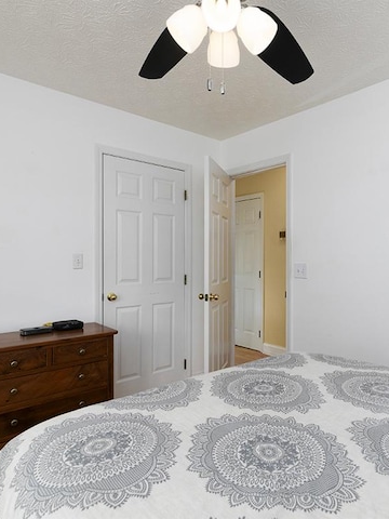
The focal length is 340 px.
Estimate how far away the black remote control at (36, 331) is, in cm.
215.6
